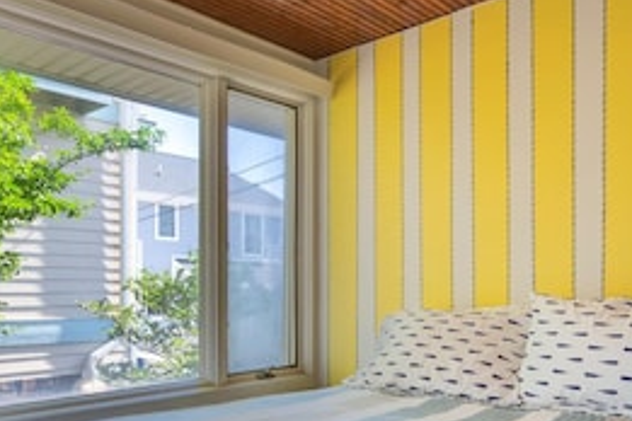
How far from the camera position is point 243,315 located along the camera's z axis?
10.6ft

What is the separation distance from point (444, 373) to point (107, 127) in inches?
67.8

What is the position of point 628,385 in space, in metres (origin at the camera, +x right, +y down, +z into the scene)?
(0.95, 0.56, 2.08)

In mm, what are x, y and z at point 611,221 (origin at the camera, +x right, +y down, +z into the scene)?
(1119, 61, 2661)

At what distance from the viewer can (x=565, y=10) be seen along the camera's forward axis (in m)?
2.85

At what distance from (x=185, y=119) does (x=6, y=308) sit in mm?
1270

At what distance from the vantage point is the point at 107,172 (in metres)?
2.68

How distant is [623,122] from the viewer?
2.68 metres

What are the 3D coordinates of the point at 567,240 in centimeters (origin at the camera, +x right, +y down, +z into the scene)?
(99, 14, 274)

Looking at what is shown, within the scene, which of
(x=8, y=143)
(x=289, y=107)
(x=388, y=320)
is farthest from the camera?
(x=289, y=107)

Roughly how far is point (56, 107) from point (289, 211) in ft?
4.64

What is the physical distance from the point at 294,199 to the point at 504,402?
1.67 metres

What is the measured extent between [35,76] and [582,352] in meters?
2.23

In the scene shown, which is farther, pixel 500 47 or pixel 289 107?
pixel 289 107

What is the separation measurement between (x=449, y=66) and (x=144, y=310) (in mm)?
1803

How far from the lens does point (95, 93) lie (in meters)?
2.67

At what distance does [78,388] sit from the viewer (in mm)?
2427

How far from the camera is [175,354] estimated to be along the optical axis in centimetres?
287

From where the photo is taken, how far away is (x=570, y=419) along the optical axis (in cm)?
201

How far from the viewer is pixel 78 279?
2.49 meters

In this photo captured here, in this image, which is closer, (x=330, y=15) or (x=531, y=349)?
(x=531, y=349)

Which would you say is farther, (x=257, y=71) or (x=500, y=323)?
(x=257, y=71)

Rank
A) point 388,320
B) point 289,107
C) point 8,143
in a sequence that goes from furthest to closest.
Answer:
point 289,107 > point 388,320 > point 8,143
